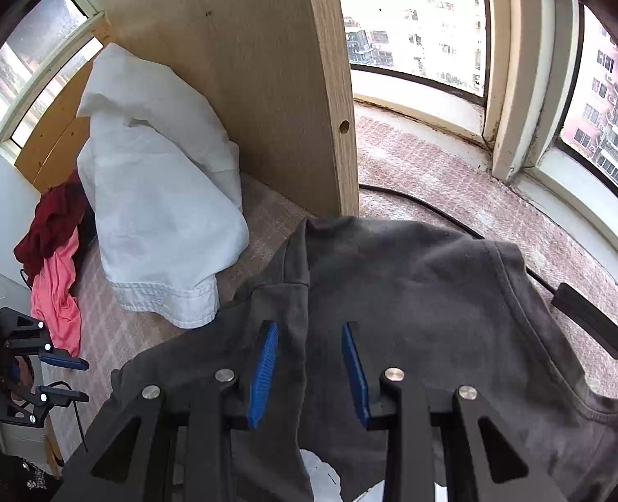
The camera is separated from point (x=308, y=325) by 13.8 centimeters.
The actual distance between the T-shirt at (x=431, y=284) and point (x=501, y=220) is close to 7.2 centimeters.
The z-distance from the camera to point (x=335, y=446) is 10.6 centimeters.
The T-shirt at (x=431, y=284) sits 12.8 centimeters from the camera.
